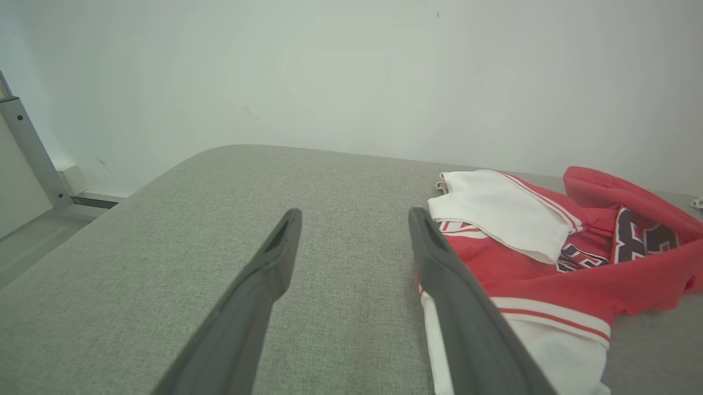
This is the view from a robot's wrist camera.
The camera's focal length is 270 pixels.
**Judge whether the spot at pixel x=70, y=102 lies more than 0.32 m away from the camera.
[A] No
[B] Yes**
B

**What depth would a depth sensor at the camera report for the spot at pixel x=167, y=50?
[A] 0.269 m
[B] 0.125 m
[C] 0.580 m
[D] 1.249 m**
C

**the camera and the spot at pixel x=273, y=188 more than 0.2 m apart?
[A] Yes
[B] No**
A

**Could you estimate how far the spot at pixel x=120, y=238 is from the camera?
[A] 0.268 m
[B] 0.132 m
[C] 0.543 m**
A

